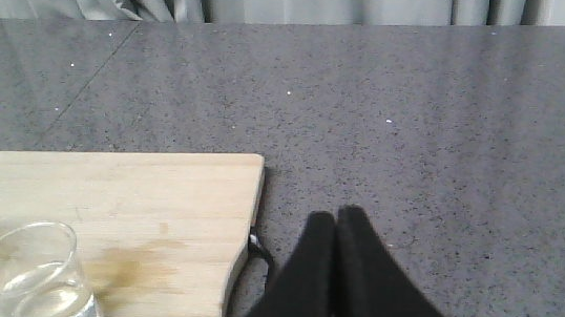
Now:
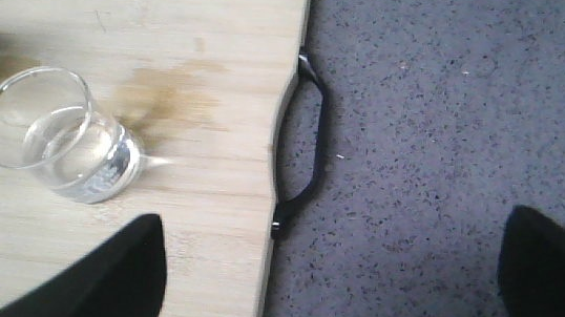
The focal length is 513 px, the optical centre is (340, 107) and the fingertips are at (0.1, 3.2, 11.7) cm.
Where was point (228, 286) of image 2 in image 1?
out of view
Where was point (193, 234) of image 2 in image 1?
out of view
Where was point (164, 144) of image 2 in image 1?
[123, 307]
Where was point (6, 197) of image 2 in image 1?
out of view
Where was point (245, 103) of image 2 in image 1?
[200, 270]
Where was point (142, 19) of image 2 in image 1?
[115, 211]
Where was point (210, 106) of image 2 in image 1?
[168, 274]
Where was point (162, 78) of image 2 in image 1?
[127, 254]
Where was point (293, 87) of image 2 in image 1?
[243, 259]
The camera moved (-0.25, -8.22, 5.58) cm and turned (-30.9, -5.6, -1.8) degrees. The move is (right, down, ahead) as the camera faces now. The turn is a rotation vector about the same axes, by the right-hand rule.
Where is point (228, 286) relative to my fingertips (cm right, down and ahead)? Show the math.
Match in image 1: out of view, so can't triangulate
Depth by eye ≈ 24.3 cm
Right of the camera = (x − centre x) × depth / focal length = (228 − 340) × 24.3 / 513 = -5.3 cm
Down from the camera = (y − centre y) × depth / focal length = (286 − 107) × 24.3 / 513 = 8.5 cm
From the fingertips = (right, down, depth) − fingertips = (-5.3, 8.5, 24.3) − (0.1, 3.2, 11.7) = (-5.4, 5.3, 12.6) cm
Between the fingers? no
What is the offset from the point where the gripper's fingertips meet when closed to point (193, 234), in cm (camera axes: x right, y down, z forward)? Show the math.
Match in image 1: out of view, so can't triangulate
Depth by eye ≈ 25.5 cm
Right of the camera = (x − centre x) × depth / focal length = (193 − 340) × 25.5 / 513 = -7.3 cm
Down from the camera = (y − centre y) × depth / focal length = (234 − 107) × 25.5 / 513 = 6.3 cm
From the fingertips = (right, down, depth) − fingertips = (-7.3, 6.3, 25.5) − (0.1, 3.2, 11.7) = (-7.4, 3.1, 13.8) cm
Between the fingers? no
